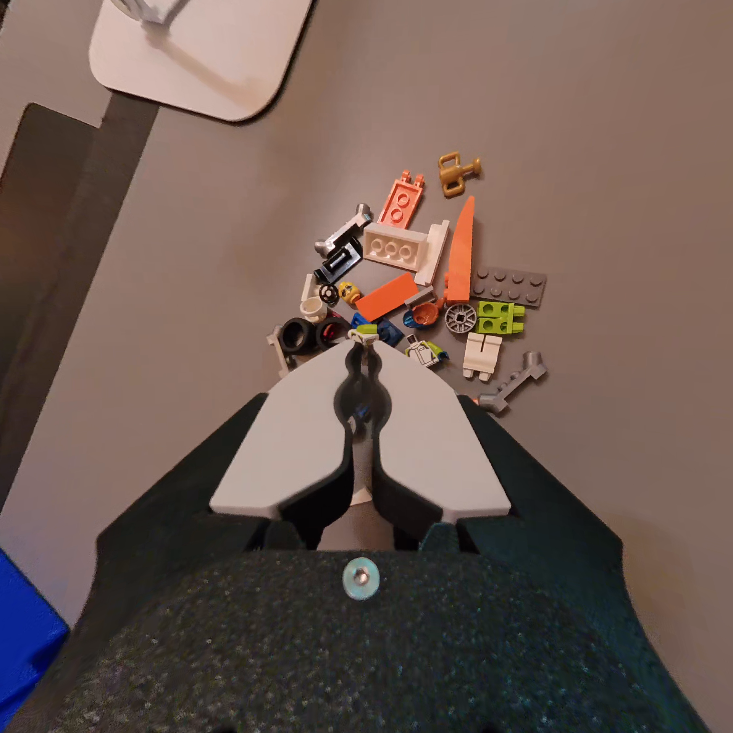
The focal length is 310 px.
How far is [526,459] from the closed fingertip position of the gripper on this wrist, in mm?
86

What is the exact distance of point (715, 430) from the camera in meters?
0.130

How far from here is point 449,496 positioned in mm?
66

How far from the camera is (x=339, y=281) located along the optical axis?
0.176 meters

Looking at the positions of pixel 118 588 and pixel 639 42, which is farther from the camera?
pixel 639 42

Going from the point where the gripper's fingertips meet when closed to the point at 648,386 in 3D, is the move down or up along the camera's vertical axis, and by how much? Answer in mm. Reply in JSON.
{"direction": "down", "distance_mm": 18}

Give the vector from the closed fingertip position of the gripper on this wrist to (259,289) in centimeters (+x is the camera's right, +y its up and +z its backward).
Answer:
(-6.5, 3.8, -4.6)

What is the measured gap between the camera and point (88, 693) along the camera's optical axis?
3.8 centimetres

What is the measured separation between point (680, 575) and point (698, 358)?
0.304 feet

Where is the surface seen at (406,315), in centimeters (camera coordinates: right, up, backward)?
(2.0, 2.6, -15.4)

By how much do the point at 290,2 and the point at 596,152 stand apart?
0.197 metres

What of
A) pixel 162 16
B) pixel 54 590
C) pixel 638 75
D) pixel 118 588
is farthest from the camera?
pixel 54 590

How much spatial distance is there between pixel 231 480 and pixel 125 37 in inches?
12.90

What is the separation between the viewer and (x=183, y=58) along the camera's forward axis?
203 mm

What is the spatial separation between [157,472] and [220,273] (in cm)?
13.9

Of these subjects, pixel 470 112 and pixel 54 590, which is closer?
pixel 470 112

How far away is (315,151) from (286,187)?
27 millimetres

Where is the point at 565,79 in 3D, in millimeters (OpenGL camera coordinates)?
(96, 138, -148)

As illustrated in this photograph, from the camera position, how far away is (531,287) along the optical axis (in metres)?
0.147

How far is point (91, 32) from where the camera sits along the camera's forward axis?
0.759ft

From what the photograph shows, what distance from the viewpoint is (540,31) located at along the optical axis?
15.1cm

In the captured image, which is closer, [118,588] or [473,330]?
[118,588]

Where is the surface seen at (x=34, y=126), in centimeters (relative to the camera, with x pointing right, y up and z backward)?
(-26.5, 19.1, -24.6)

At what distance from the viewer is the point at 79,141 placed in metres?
0.232

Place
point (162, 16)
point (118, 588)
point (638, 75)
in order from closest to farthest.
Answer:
point (118, 588) → point (638, 75) → point (162, 16)

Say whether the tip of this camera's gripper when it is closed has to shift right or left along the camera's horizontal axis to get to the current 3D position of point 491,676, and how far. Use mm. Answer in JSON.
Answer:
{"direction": "right", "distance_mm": 17}

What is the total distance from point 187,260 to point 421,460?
20.7 cm
